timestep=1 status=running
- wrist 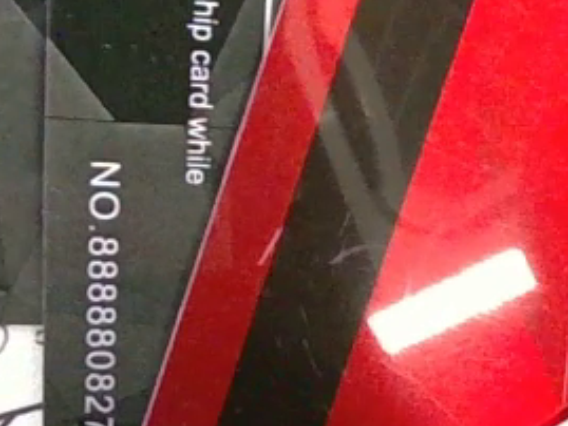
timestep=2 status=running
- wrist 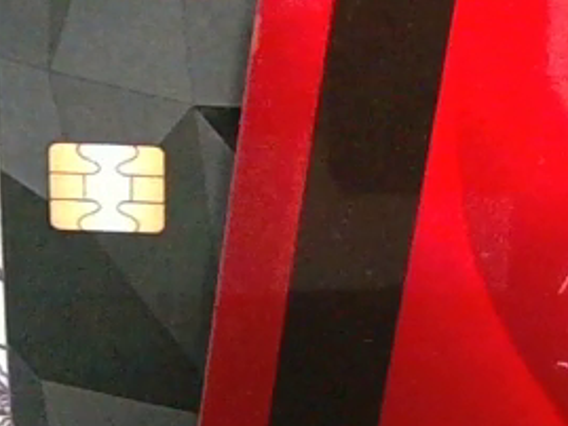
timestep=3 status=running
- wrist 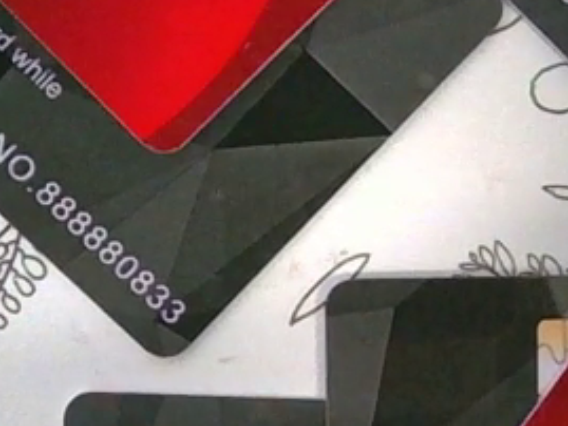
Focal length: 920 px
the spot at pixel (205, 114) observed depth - 10.0cm
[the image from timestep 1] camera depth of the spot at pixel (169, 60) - 9.0cm
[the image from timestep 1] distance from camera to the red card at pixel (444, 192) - 9.4cm
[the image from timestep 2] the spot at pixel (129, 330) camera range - 9.4cm
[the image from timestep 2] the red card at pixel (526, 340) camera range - 8.7cm
